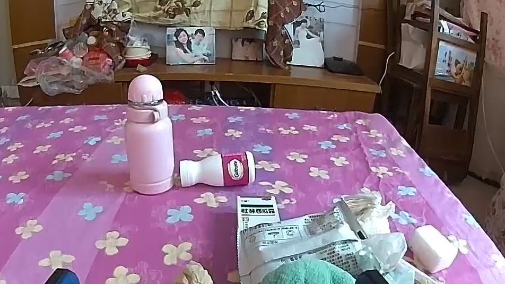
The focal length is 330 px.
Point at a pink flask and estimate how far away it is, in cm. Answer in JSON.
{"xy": [148, 127], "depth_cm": 42.6}
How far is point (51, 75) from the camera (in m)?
1.33
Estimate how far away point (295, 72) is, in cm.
151.9
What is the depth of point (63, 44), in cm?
147.1
